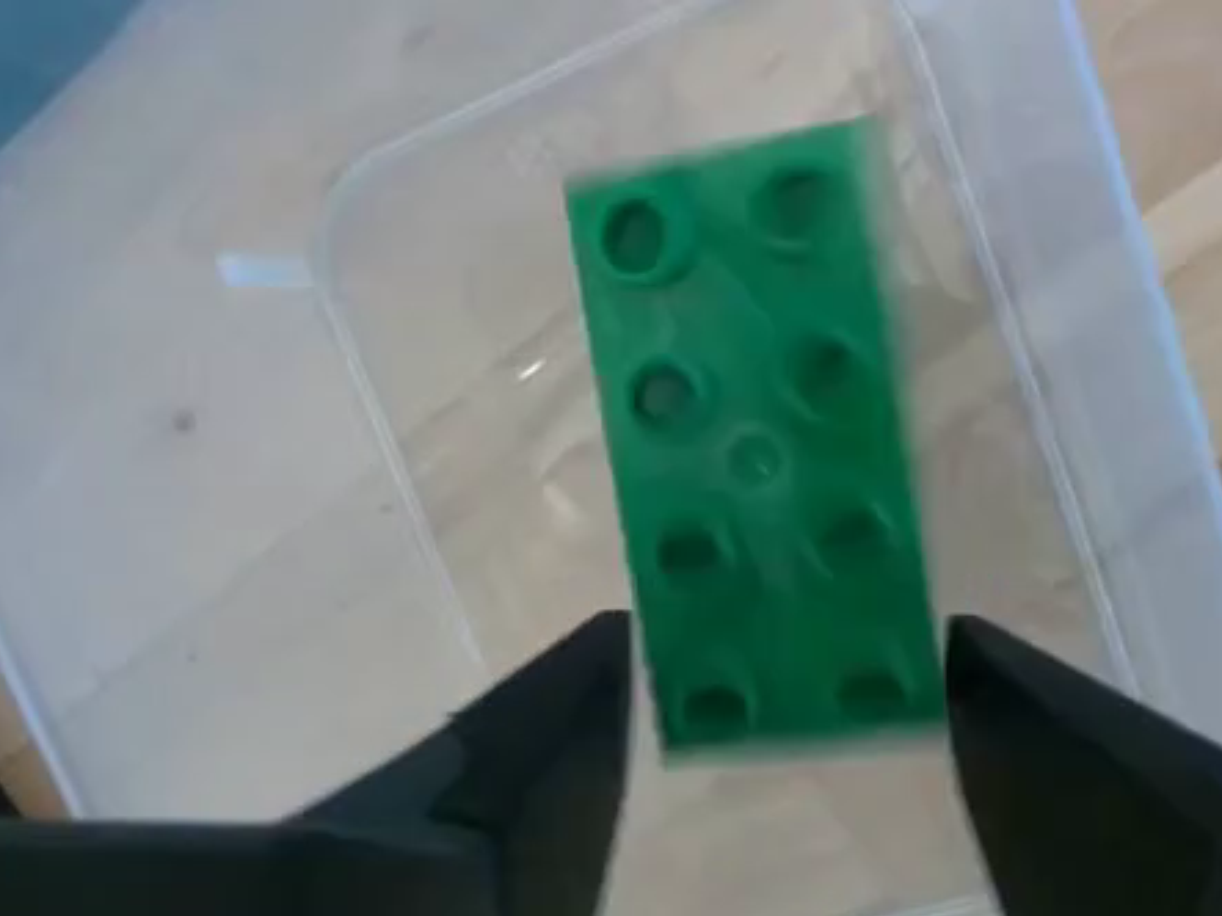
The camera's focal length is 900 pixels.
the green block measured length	6.4cm
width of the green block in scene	3.2cm
